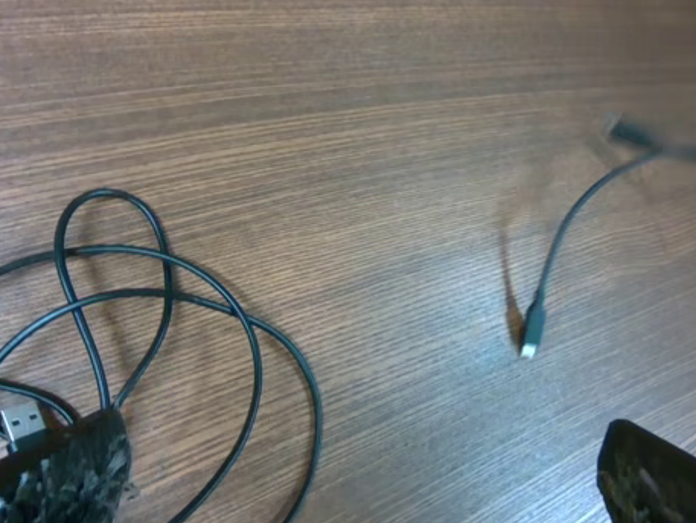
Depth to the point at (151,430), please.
21.3 centimeters, roughly.
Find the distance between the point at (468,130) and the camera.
31.8 centimeters or so.
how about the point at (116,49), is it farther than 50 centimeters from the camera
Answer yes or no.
No
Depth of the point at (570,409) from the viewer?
Estimated at 30.0 centimeters.
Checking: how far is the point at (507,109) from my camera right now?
The depth is 33.5 centimeters.
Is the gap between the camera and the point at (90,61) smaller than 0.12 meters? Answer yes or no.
No
